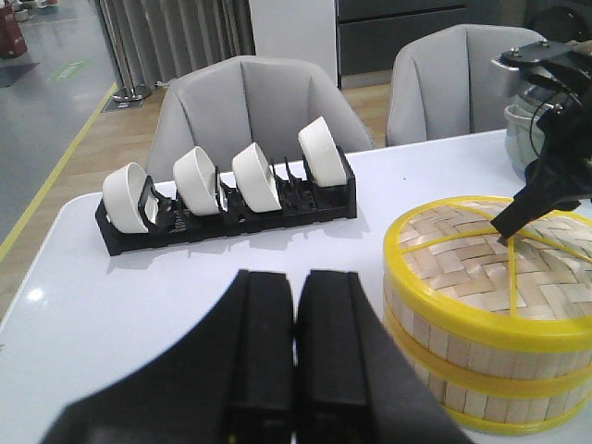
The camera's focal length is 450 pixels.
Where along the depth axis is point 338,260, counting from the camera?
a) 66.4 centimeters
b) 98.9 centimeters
a
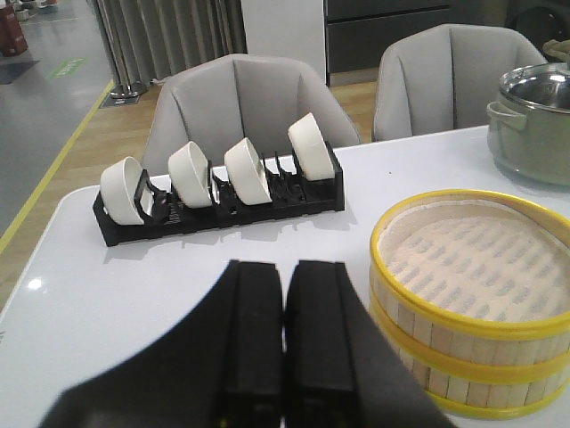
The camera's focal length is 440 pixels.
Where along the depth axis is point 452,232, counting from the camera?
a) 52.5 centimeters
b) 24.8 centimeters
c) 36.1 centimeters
a
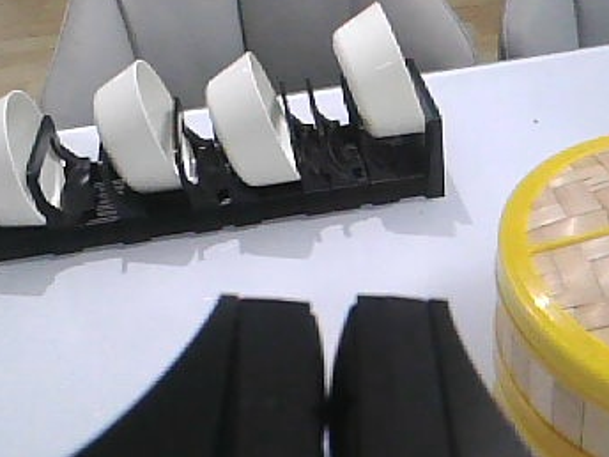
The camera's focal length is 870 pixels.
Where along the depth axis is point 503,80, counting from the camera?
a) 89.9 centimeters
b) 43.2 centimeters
a
